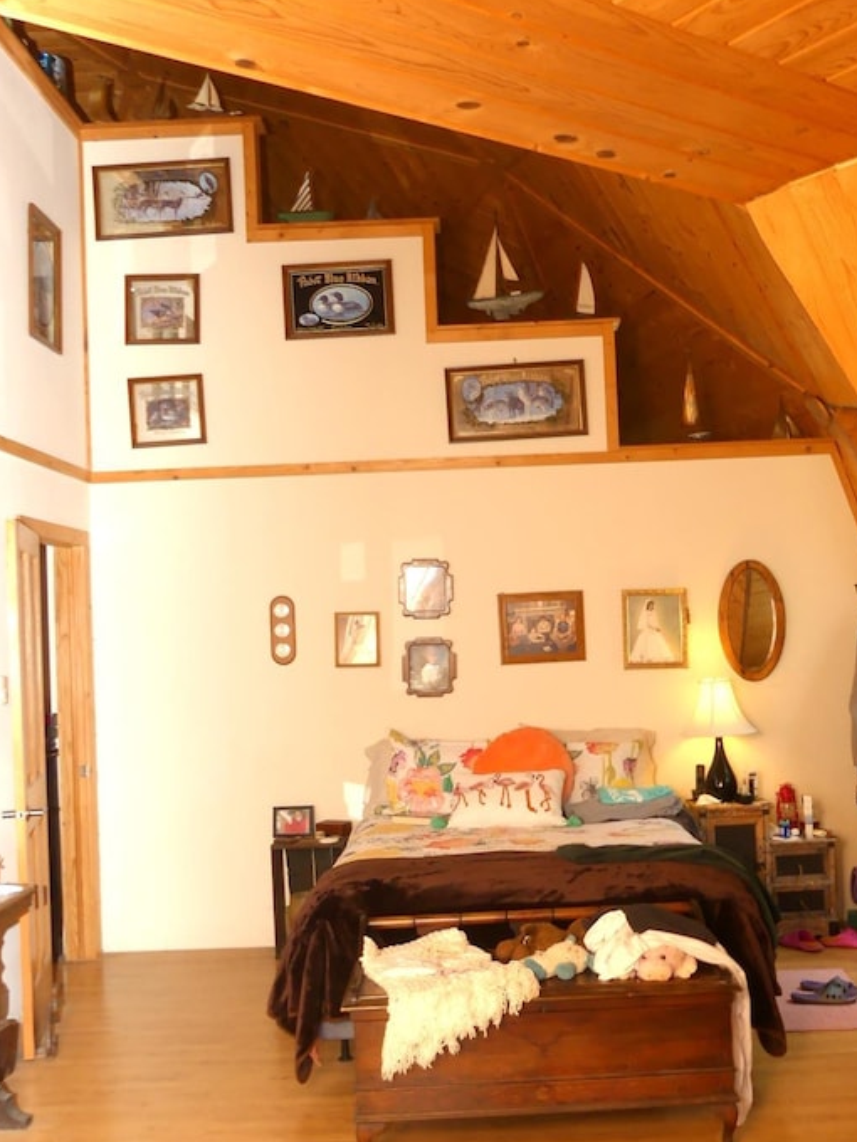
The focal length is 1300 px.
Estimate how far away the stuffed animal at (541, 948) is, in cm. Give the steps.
Endpoints: (504, 940), (579, 976)
Actual size ~ 26.0 cm
Size in pixels = sqrt((579 - 504)**2 + (976 - 940)**2) = 83 px
Distance from the camera = focal length * actual size / size in pixels = 1300 * 26.0 / 83 = 407.2 cm
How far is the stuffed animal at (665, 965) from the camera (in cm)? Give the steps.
Endpoints: (636, 963), (697, 962)
Actual size ~ 18.3 cm
Size in pixels = sqrt((697 - 636)**2 + (963 - 962)**2) = 61 px
Distance from the camera = focal length * actual size / size in pixels = 1300 * 18.3 / 61 = 390.0 cm
